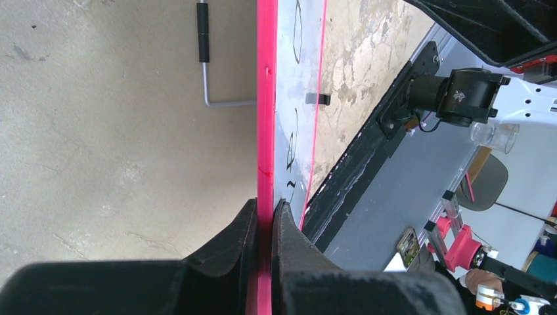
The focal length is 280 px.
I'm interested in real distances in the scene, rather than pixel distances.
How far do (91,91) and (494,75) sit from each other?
1.711 feet

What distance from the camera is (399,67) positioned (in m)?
0.509

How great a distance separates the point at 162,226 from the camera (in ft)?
1.009

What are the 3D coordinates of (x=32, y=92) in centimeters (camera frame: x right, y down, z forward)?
(-18.6, -5.0, 20.7)

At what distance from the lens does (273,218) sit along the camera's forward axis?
117mm

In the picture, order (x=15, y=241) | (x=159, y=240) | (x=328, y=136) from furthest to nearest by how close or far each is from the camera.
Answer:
(x=328, y=136), (x=159, y=240), (x=15, y=241)

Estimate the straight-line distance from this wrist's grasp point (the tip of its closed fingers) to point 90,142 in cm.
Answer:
18.7

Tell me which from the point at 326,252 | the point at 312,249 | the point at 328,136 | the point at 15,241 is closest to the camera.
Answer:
the point at 312,249

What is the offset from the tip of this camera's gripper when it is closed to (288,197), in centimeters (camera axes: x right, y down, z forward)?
(1.1, -0.3, 1.1)

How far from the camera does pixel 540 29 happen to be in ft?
0.394

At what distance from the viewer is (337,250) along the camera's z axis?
1.820 ft

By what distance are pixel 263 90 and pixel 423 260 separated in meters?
1.018

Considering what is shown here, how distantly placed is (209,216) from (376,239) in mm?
451

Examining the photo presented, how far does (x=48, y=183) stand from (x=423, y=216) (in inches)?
33.08

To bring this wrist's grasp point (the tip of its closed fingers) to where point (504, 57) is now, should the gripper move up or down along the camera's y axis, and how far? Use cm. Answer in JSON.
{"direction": "up", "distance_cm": 7.5}

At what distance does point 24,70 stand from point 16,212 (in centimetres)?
11.3

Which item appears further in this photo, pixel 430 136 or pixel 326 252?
pixel 430 136

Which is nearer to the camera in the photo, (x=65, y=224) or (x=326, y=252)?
(x=65, y=224)

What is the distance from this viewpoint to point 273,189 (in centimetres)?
11.5

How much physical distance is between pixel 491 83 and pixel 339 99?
0.233 meters

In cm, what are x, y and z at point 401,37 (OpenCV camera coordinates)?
(20.5, -21.2, 48.4)

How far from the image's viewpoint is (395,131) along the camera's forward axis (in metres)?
0.547

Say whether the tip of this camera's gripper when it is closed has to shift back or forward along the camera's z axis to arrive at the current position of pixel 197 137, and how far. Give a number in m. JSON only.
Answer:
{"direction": "forward", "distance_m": 0.152}

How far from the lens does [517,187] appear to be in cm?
228.3

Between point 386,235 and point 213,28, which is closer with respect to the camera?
point 213,28

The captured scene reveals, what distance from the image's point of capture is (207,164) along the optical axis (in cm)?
31.8

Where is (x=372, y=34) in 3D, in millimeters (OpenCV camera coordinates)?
(138, -194, 433)
